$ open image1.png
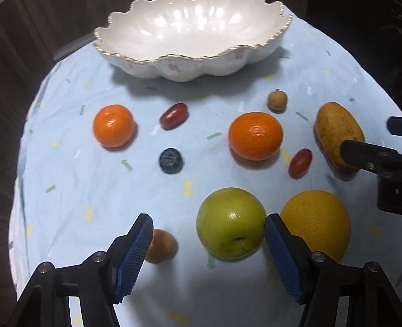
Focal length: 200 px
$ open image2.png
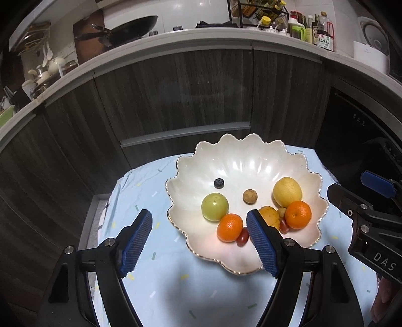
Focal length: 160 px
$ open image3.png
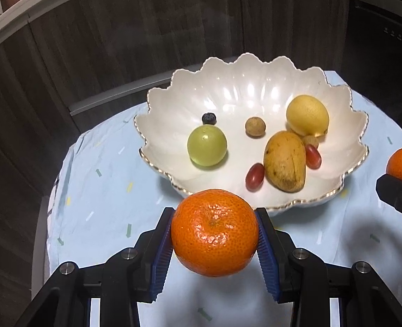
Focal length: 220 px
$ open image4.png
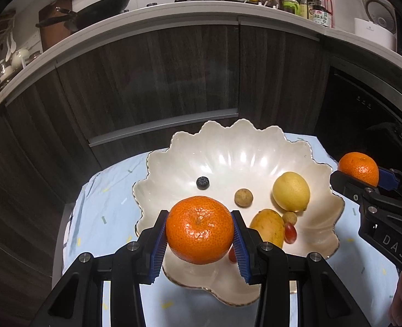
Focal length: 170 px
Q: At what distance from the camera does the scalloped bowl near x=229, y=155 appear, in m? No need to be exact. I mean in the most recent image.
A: 0.30 meters
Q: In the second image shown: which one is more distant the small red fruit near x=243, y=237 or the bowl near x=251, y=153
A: the bowl
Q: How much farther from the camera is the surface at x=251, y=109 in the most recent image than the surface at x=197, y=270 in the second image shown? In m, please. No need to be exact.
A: 0.39 meters
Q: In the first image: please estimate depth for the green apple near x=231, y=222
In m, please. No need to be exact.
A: 0.12 meters
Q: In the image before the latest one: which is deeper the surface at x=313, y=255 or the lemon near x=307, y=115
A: the lemon near x=307, y=115
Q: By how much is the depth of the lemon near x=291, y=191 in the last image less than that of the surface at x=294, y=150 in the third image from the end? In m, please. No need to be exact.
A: 0.17 meters
